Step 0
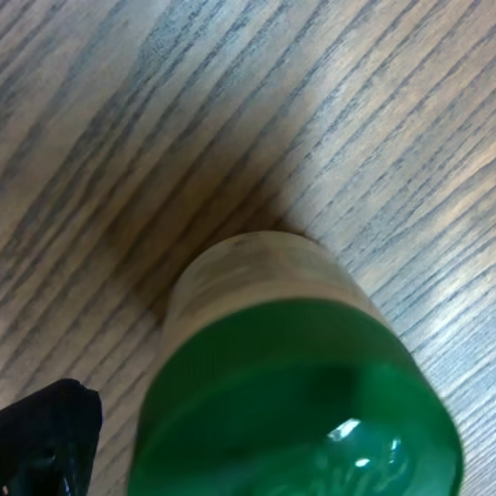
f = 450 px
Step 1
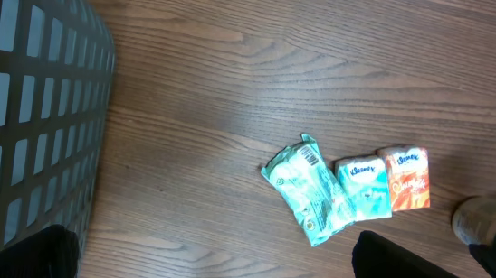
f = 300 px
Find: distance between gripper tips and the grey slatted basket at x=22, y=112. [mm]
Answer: 127
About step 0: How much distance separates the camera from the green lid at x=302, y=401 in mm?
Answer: 77
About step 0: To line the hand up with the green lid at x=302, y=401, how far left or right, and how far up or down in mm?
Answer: 0 right, 15 up
